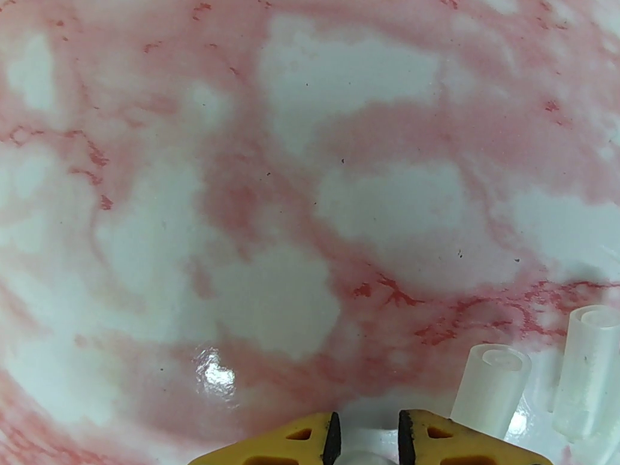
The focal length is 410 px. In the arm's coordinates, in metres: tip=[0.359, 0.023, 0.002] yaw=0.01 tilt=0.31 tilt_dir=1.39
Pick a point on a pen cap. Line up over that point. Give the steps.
Pen cap: at (595, 327)
Where the gripper would land: (345, 413)
Offset right in the picture ≈ 0.062 m
Offset up in the picture ≈ 0.021 m
Picture right, in the arm's axes = (cos(yaw), sin(yaw)) = (cos(0.01), sin(0.01)) = (1.000, 0.010)
Picture up, in the arm's axes = (-sin(yaw), cos(yaw)) = (-0.010, 1.000)
Move = offset right × picture right + offset up × picture up = 0.062 × (1.000, 0.010) + 0.021 × (-0.010, 1.000) = (0.062, 0.022) m
Target = tip + move = (0.359, 0.023) + (0.062, 0.022) = (0.421, 0.045) m
Distance to move = √(0.062² + 0.022²) = 0.066 m
Lined up already (within 0.02 m)? 0.066 ≥ 0.02, so no
